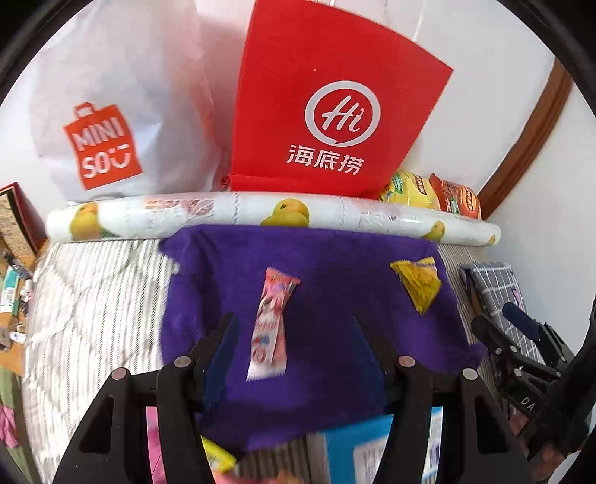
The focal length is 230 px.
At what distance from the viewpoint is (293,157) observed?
0.25 meters

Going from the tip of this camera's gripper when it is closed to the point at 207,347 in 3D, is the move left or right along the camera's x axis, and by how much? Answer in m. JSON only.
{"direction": "left", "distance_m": 0.035}

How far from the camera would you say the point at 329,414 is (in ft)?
0.56

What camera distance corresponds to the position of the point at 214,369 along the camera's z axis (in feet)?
0.25

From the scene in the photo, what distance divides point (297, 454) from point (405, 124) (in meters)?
0.37

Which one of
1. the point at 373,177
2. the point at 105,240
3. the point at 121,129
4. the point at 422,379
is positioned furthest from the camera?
the point at 373,177

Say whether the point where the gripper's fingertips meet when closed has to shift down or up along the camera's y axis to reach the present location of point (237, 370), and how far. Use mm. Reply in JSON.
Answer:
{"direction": "down", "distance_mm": 67}

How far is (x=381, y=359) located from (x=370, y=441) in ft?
0.38

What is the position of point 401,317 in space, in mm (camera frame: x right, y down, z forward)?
(136, 75, 262)

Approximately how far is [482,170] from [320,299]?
0.60 m

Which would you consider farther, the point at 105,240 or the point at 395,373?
the point at 105,240

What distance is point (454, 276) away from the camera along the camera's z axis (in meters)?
0.34

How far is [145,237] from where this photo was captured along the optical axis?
22.7cm

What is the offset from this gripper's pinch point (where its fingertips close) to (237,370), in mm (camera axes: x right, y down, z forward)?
(-52, 67, 57)

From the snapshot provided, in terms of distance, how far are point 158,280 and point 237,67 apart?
0.28 metres

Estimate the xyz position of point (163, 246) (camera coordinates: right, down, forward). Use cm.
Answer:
(-15.2, -1.4, 23.6)

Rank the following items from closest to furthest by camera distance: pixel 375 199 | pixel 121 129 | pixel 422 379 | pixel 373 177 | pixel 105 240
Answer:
pixel 422 379 → pixel 121 129 → pixel 105 240 → pixel 373 177 → pixel 375 199

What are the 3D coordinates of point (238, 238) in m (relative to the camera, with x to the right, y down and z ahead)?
(-0.060, -0.021, 0.242)

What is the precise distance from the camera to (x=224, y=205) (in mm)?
225

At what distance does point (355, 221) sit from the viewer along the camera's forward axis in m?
0.27

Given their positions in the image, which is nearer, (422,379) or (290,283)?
(422,379)

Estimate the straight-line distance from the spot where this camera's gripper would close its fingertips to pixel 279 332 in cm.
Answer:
6.2

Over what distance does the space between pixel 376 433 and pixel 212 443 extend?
125 mm

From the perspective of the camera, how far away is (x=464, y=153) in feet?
1.28

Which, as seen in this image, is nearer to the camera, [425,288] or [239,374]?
[239,374]

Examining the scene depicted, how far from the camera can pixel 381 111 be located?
202 millimetres

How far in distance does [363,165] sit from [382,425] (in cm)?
28.5
